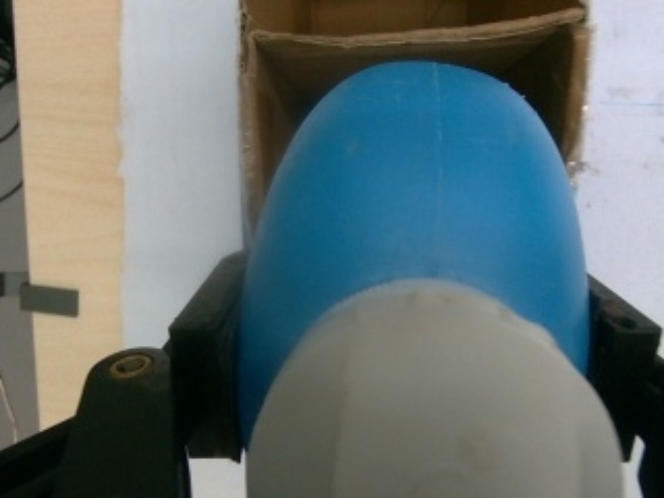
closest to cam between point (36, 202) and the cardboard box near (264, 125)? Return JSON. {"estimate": "cardboard box near (264, 125)"}
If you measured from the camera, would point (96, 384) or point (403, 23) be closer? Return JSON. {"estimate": "point (96, 384)"}
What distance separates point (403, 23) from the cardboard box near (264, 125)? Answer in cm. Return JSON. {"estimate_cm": 18.4}
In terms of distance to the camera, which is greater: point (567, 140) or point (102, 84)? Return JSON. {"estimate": "point (102, 84)"}
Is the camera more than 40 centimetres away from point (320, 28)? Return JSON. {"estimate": false}
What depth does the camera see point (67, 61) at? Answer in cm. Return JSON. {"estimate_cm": 32.1}
